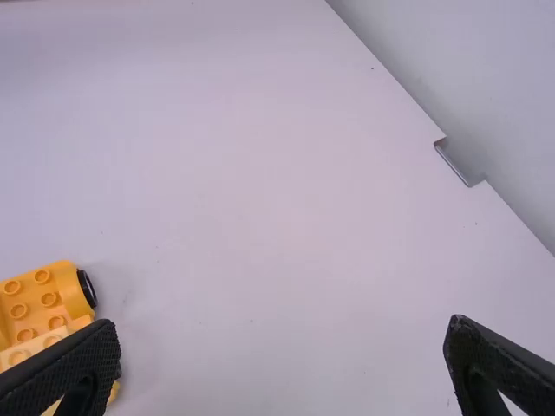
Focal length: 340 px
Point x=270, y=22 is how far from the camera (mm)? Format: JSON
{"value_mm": 427}
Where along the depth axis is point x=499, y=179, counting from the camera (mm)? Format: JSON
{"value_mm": 393}
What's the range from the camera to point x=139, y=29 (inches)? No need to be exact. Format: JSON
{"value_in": 15}
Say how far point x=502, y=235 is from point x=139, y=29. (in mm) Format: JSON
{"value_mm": 445}
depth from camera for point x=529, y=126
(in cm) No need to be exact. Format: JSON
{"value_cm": 35}
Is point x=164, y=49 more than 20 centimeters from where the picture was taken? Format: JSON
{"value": true}
